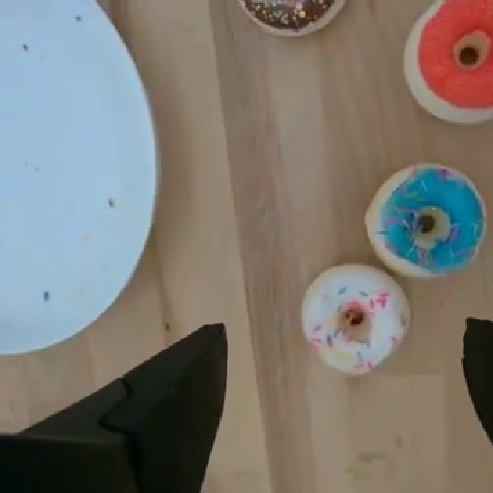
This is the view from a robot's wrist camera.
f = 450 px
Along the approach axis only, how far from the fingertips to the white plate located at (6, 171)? Close to 12.8 cm.
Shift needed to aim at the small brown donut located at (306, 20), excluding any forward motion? Translate 0.8 cm left and 8.2 cm up.
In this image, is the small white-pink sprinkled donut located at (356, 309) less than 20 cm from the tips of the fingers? yes
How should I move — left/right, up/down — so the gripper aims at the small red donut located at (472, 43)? The offset is 5.6 cm right and 7.3 cm up.
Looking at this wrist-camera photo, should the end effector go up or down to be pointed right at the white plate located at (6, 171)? Needs to go up.
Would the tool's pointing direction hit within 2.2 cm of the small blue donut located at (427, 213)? no
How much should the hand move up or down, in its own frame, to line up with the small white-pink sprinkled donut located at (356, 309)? The up/down offset of the small white-pink sprinkled donut located at (356, 309) from the tool axis, in the tool frame, is 3.7 cm down.
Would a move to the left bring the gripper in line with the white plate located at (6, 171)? yes
